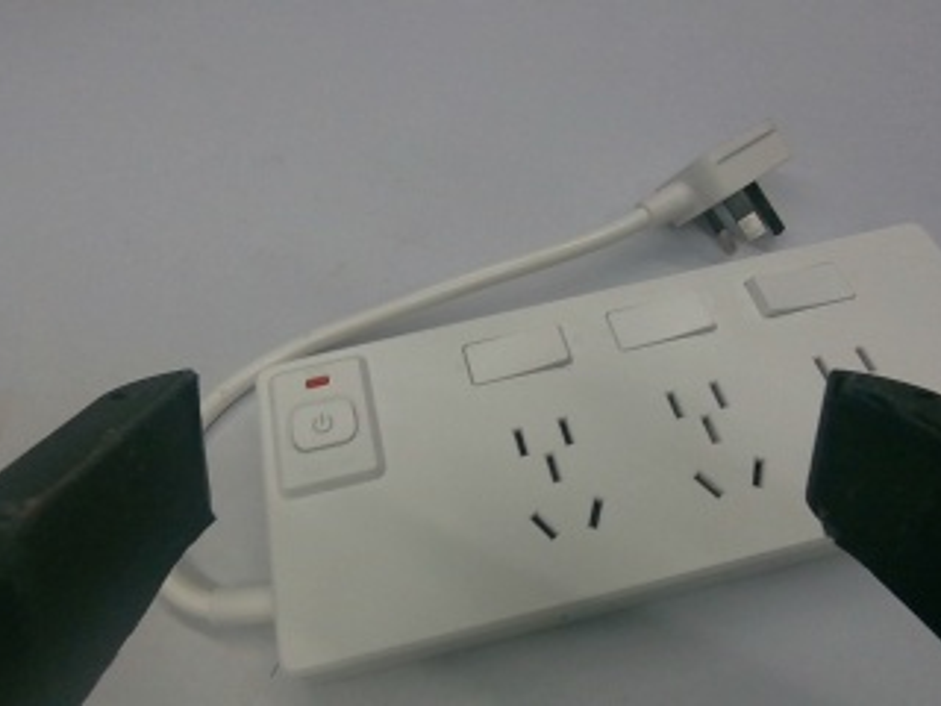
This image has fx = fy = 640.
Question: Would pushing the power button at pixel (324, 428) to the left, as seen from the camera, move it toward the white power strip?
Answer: No.

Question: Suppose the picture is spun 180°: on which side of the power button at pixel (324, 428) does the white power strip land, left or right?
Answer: Left.

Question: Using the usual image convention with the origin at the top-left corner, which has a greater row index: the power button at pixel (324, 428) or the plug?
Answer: The power button.

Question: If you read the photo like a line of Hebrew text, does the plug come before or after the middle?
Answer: Before.

